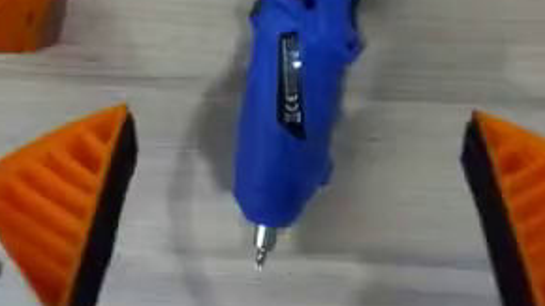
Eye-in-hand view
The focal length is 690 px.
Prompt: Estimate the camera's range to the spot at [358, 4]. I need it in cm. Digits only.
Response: 33.1

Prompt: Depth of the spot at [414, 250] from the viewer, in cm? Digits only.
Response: 37.4

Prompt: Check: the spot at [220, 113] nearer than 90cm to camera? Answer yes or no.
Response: Yes.

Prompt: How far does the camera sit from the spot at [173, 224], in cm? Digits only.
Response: 37.8

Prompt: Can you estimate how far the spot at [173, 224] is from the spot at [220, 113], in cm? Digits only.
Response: 6.6

